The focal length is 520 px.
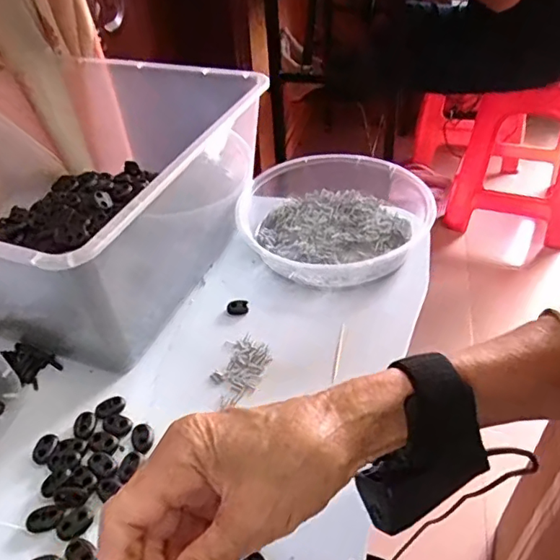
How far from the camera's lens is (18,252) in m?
0.311

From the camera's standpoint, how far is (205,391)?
1.302ft

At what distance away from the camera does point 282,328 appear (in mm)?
437

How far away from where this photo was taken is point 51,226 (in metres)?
0.477

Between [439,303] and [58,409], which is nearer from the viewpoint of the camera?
[58,409]

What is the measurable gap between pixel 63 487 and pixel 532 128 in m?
2.221

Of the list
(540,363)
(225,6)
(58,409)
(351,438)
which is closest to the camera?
(351,438)

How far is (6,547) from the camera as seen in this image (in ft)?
1.040

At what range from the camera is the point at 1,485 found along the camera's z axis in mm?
348

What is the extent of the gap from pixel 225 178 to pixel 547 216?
1498 millimetres

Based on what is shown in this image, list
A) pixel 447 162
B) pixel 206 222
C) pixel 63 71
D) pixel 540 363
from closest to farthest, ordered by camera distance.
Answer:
1. pixel 540 363
2. pixel 206 222
3. pixel 63 71
4. pixel 447 162

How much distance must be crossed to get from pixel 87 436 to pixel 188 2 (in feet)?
4.412

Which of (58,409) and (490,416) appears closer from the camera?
(490,416)

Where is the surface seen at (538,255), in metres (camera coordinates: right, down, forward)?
(0.885, -0.085, 1.782)

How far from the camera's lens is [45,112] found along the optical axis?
61.0 cm

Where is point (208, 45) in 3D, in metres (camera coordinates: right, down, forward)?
(-0.203, -0.670, 1.489)

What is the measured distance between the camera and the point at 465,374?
9.92 inches

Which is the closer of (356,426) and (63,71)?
(356,426)

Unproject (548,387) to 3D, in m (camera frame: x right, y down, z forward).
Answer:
(0.133, 0.053, 0.259)

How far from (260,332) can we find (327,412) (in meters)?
0.203

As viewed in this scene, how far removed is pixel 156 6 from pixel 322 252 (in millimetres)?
1188

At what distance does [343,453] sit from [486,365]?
0.084m

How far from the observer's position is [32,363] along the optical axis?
429mm
